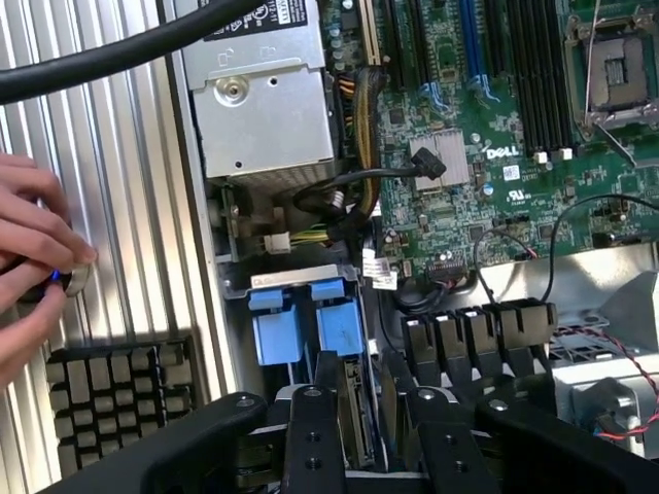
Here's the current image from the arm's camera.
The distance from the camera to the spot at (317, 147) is 19.3cm.
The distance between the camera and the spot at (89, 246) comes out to 35.0cm.
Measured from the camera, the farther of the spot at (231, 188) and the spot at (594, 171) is the spot at (594, 171).
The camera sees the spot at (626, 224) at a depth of 33.9cm.
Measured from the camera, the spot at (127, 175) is 36.6cm away.
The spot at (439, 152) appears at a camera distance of 32.9cm.
